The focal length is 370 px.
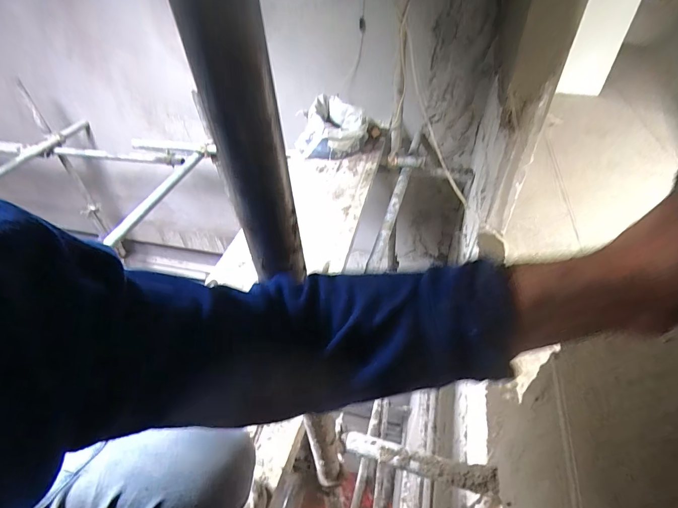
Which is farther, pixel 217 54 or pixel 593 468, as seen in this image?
pixel 593 468

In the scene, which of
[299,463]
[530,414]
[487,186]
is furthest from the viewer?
[487,186]

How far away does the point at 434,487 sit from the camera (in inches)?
64.77

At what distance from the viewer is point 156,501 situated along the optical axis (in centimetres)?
36.0

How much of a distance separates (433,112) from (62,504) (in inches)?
87.71

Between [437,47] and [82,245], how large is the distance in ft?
6.918

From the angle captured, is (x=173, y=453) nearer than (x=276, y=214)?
No

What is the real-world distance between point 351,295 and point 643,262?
6.87 inches

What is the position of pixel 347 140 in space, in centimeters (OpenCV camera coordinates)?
(3.9, -53.5, 174.3)

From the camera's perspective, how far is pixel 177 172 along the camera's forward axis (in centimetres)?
234.8

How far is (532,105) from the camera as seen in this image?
49.47 inches

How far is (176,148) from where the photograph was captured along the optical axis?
2136 mm

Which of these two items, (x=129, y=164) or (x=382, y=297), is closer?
(x=382, y=297)

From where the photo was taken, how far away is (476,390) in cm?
127.3

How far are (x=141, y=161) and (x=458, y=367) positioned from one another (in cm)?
255.9

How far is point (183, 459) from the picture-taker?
1.258 feet

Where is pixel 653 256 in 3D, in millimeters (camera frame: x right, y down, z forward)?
(172, 1, 203)

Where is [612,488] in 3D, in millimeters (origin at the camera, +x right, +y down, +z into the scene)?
(278, 239, 377)

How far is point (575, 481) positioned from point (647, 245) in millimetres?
384

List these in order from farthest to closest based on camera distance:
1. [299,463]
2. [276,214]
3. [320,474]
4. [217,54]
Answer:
[299,463] → [320,474] → [276,214] → [217,54]

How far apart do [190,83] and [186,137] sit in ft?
2.037

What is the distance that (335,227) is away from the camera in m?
1.478

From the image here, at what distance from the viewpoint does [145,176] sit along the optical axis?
2.435 metres
